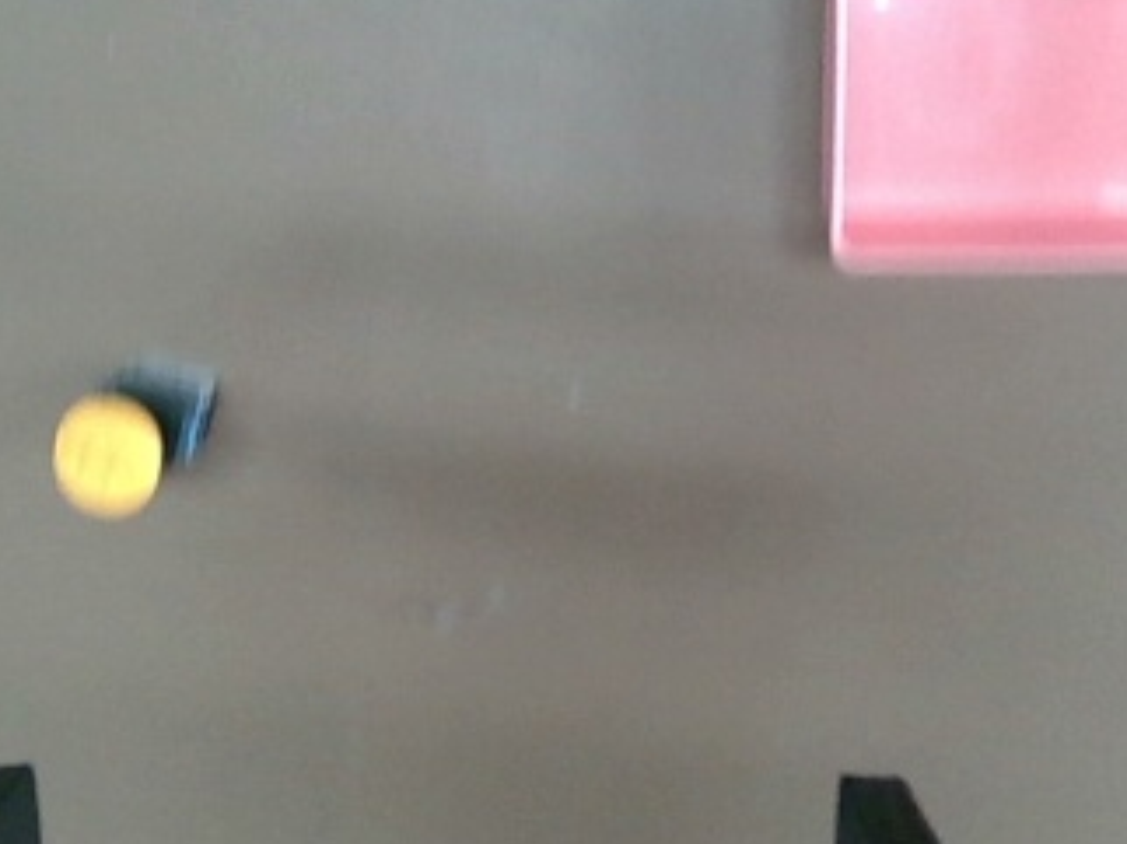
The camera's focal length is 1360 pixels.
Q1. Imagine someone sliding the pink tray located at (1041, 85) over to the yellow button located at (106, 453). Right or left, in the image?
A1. left

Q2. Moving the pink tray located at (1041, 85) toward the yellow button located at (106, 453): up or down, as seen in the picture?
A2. down

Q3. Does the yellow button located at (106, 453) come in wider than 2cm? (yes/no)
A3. Yes.

